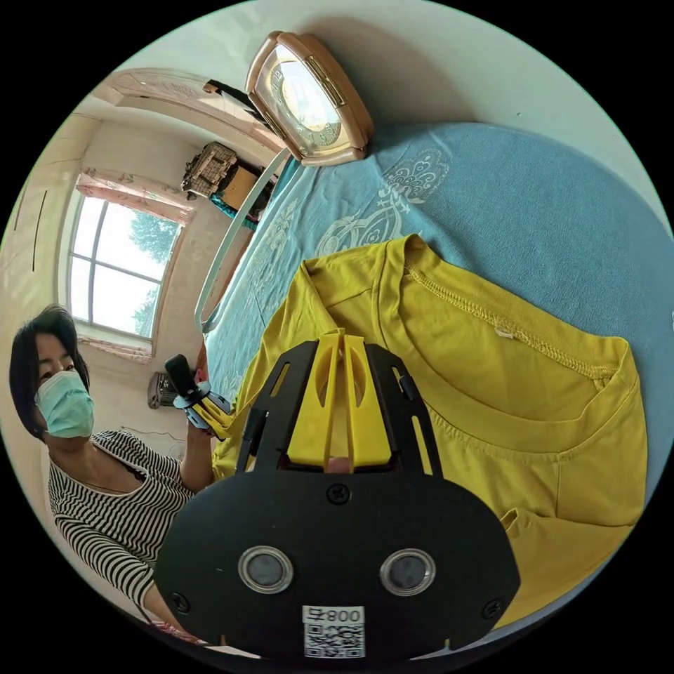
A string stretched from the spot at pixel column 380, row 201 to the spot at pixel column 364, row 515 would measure 39.3cm.
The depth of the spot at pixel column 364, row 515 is 3.9cm.
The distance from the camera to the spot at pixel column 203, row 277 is 283.7cm.
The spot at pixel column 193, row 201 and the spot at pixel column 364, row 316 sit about 346.7cm from each other.
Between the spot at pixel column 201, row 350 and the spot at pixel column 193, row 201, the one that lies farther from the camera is the spot at pixel column 201, row 350.
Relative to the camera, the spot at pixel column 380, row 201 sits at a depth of 29.2cm.
